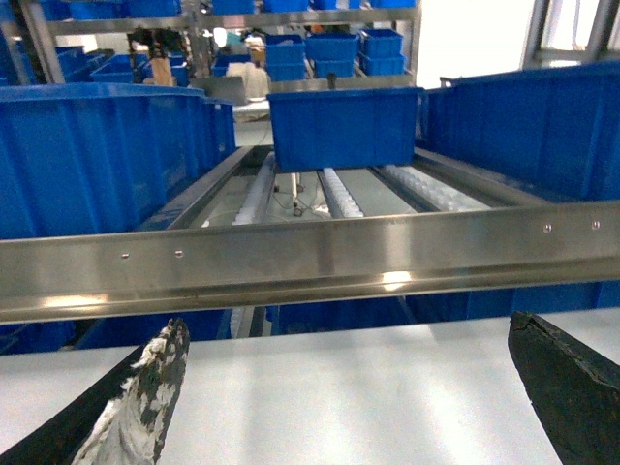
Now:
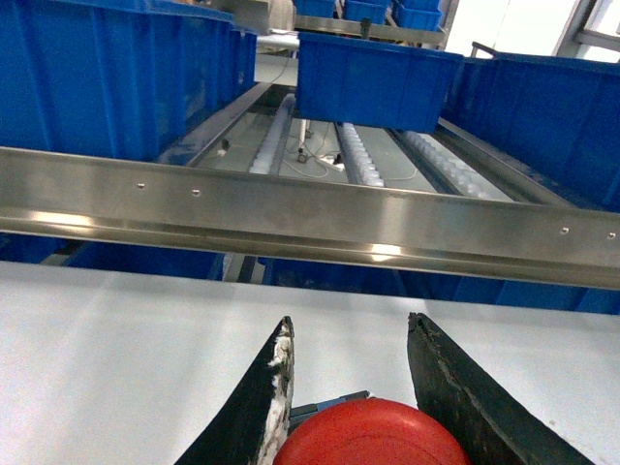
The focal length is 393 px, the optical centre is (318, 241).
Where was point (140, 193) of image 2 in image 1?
[126, 263]
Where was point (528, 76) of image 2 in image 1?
[486, 93]
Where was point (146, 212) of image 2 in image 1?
[134, 281]
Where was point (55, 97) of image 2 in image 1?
[36, 187]
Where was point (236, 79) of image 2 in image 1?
[217, 147]
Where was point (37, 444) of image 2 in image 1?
out of view
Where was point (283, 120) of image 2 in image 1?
[264, 176]
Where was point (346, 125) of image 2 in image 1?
[326, 170]
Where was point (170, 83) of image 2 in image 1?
[145, 158]
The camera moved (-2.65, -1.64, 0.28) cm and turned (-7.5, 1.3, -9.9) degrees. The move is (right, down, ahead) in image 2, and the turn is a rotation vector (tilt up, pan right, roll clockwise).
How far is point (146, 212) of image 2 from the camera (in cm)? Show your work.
In image 1: (134, 281)
Lens distortion: small
With the camera's turn undone = (134, 281) rotated by (7.5, -1.3, 9.9) degrees = (123, 196)
Shift in x = 123 - 146 = -23 px
Pixels from centre = 123 - 318 = -195 px
Depth = (focal length * move right - pixels from centre * move ahead) / shift = (393 * (-2.65) - (-195) * 0.28) / (-23) = (-1041.45 - (-54.6)) / (-23) = -986.85 / (-23) = 42.9 cm
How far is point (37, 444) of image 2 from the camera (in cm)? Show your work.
In image 1: out of view, so can't triangulate
Estimated depth: about 34.1 cm
